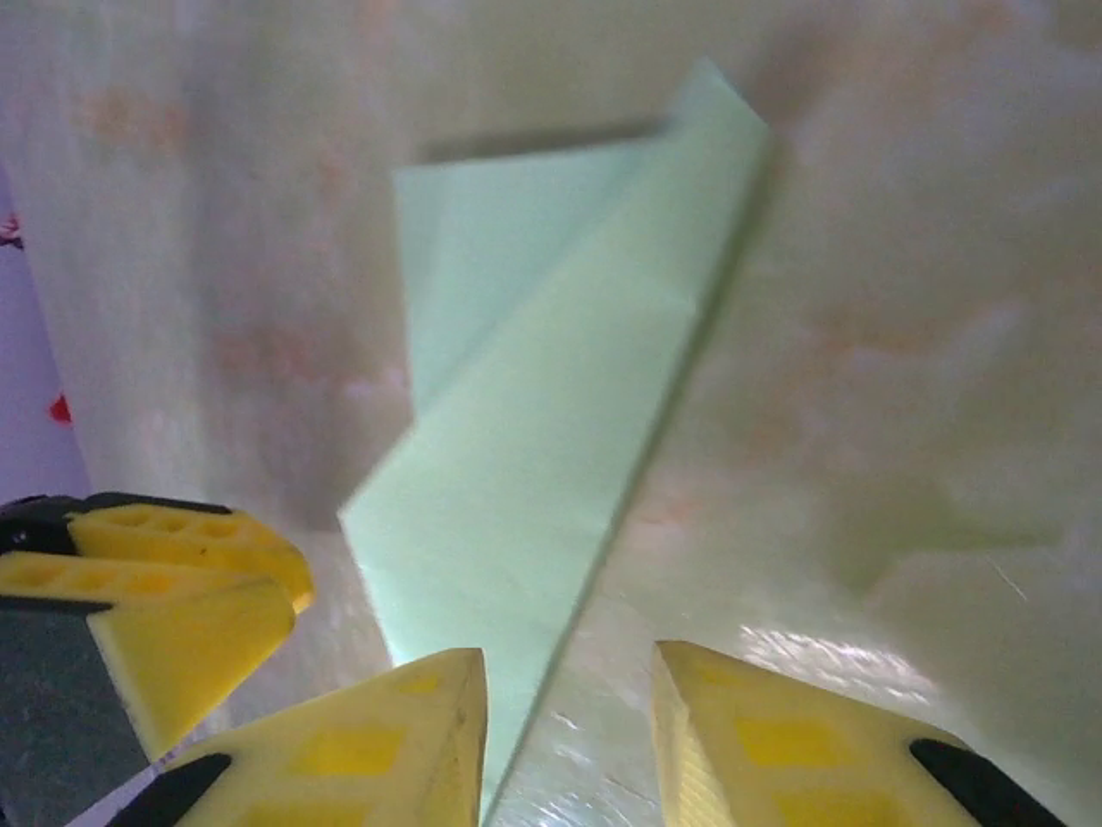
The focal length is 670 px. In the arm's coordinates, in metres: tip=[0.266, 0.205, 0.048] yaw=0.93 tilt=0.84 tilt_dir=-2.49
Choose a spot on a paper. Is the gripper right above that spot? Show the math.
Paper: pixel (479, 529)
Where the gripper would land: (712, 592)
Offset right in the image: about -0.065 m
Offset up in the image: about -0.006 m (as if seen from straight overhead; perspective puts the point's pixel above the landing spot)
Image right, in the arm's axes = (cos(yaw), sin(yaw)) = (cos(0.93), sin(0.93)) = (0.598, 0.802)
Image up, in the arm's axes = (-sin(yaw), cos(yaw)) = (-0.802, 0.598)
Move = offset right * image right + offset up * image up = -0.065 * (0.598, 0.802) + (-0.006) * (-0.802, 0.598) = (-0.034, -0.056) m
New position = tip + move = (0.266, 0.205) + (-0.034, -0.056) = (0.232, 0.149) m
Distance to move = sqrt((-0.034)^2 + (-0.056)^2) = 0.066 m
Lined up (within 0.02 m)? 0.066 >= 0.02, so no
